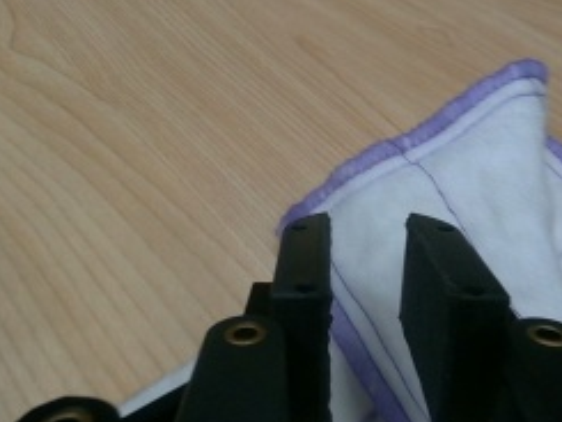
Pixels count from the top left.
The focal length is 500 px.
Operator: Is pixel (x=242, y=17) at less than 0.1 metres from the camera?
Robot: Nope.
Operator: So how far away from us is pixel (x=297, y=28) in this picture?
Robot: Around 0.246 metres.
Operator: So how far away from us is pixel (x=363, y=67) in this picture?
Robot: Around 0.227 metres.
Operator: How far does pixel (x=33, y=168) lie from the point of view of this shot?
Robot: Around 0.187 metres.
